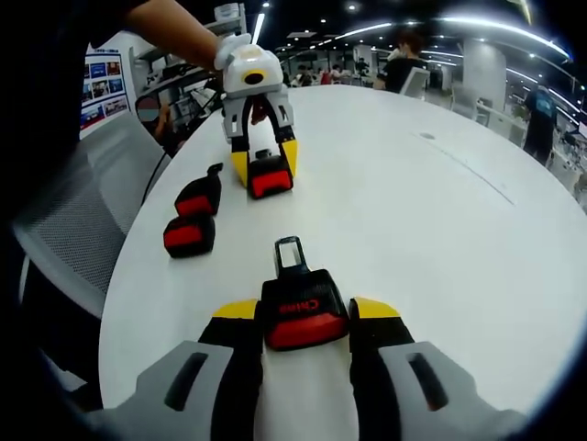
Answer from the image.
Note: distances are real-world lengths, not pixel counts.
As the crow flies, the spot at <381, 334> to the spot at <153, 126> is 89.7 inches.
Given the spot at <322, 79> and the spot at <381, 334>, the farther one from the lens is the spot at <322, 79>.
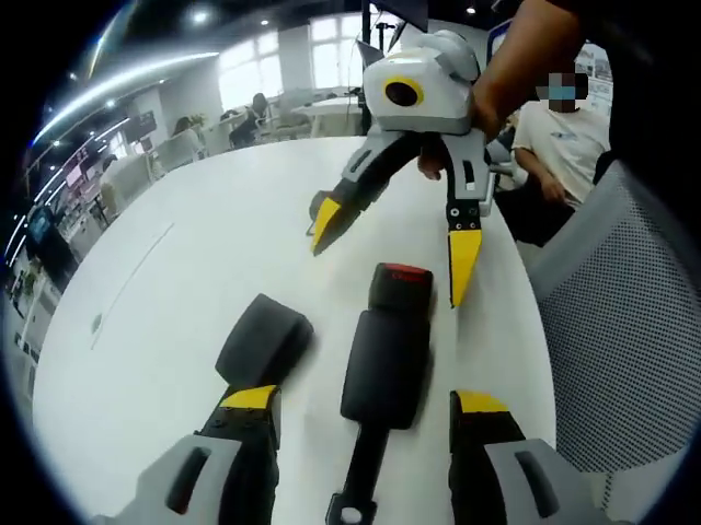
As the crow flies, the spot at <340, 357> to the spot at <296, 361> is 1.4 inches.
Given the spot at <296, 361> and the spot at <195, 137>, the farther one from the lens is the spot at <195, 137>.
